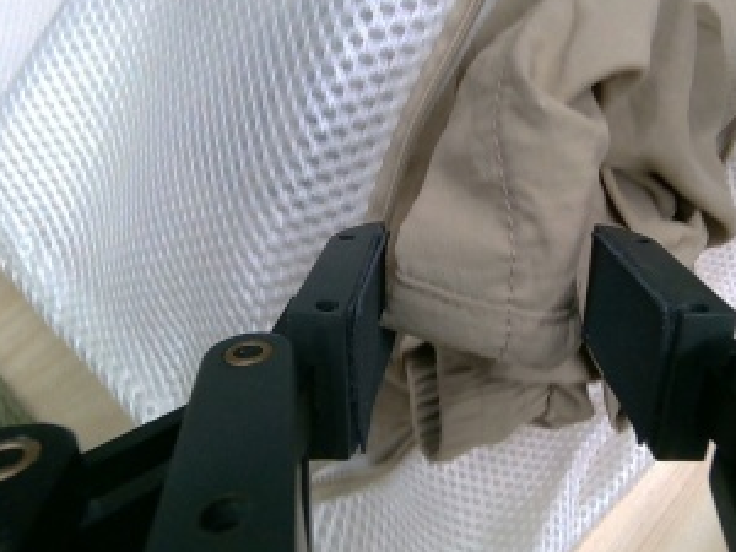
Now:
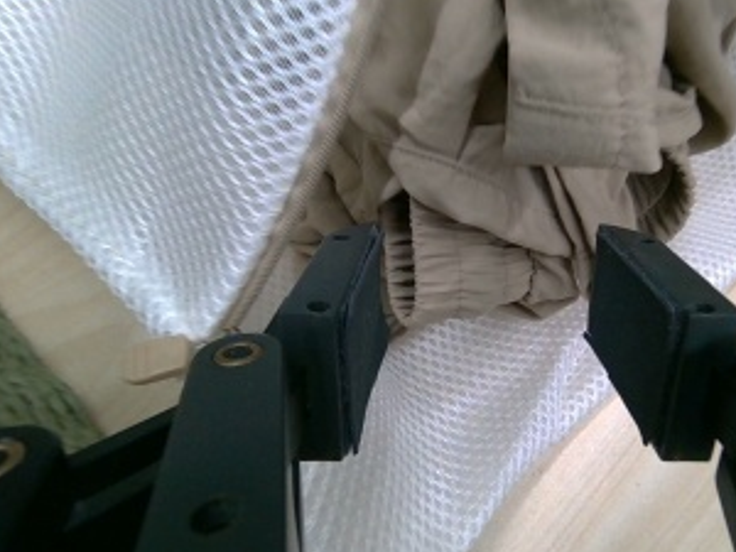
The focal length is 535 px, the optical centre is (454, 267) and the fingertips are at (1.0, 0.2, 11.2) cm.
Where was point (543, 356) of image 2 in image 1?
[555, 463]
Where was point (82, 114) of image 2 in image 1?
[119, 249]
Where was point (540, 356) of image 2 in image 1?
[553, 462]
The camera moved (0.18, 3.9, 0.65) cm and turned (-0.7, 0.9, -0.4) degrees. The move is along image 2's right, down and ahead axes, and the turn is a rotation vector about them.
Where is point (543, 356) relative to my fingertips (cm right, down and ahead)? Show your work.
Match in image 1: (555, 463)
Lens distortion: small
Without the rotation = (555, 463) rotated by (0.7, -0.9, 0.4) degrees = (545, 456)
Shift in y = 456 − 356 = 100 px
Pixels from centre = 456 − 267 = 189 px
Depth = (focal length × move down − pixels from centre × move ahead) / shift = (535 × 3.9 − 189 × 0.65) / 100 = (2086.5 − 122.85) / 100 = 1963.65 / 100 = 19.6 cm
Right of the camera = (x − centre x) × depth / focal length = (543 − 454) × 19.6 / 535 = 3.3 cm
Down from the camera = (y − centre y) × depth / focal length = (356 − 267) × 19.6 / 535 = 3.3 cm
Offset = (right, down, depth) − fingertips = (3.3, 3.3, 19.6) − (1.0, 0.2, 11.2) = (2.3, 3.1, 8.4) cm
Would the fingertips close on that exact spot? no
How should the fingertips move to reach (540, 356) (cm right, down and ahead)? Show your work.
Match in image 1: (553, 462)
Lens distortion: small
Without the rotation = (553, 462) rotated by (0.7, -0.9, 0.4) degrees = (543, 455)
Shift in y = 455 − 356 = 99 px
Pixels from centre = 455 − 267 = 188 px
Depth = (focal length × move down − pixels from centre × move ahead) / shift = (535 × 3.9 − 188 × 0.65) / 99 = (2086.5 − 122.2) / 99 = 1964.3 / 99 = 19.8 cm
Right of the camera = (x − centre x) × depth / focal length = (540 − 454) × 19.8 / 535 = 3.2 cm
Down from the camera = (y − centre y) × depth / focal length = (356 − 267) × 19.8 / 535 = 3.3 cm
Offset = (right, down, depth) − fingertips = (3.2, 3.3, 19.8) − (1.0, 0.2, 11.2) = (2.2, 3.1, 8.6) cm
Would the fingertips close on that exact spot? no
